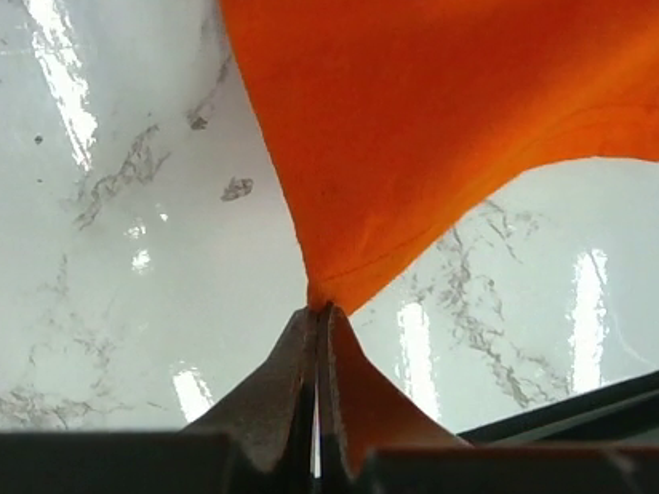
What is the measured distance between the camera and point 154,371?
0.223 meters

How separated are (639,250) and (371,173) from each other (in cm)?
13.7

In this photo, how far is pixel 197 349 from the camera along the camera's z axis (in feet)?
0.730

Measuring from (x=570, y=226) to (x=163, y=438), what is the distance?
22.5 centimetres

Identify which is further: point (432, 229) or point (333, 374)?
point (432, 229)

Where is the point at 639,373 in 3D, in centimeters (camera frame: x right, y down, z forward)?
(14.1, 5.8, 28.5)

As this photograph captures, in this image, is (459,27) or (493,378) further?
(493,378)

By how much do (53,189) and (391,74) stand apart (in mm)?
104

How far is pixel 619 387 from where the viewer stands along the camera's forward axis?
289 mm

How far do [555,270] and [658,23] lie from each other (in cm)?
9.7

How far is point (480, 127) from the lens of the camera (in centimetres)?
18.0

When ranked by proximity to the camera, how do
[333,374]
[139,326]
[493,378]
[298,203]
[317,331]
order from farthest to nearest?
1. [493,378]
2. [139,326]
3. [298,203]
4. [317,331]
5. [333,374]

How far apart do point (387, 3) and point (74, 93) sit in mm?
90

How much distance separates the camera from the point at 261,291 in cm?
21.7

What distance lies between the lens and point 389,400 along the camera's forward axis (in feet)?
0.302

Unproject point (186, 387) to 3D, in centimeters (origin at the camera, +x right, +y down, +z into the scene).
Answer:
(-5.3, 5.2, 22.9)

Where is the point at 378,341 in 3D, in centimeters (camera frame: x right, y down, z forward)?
(1.9, 3.6, 24.0)

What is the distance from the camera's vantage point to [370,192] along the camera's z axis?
17.3 cm

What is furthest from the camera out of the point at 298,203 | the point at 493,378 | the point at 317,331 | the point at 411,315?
the point at 493,378

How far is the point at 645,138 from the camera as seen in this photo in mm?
217

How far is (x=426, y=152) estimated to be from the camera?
0.178m

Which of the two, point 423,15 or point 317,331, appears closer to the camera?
point 317,331

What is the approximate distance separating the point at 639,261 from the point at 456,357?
83 mm
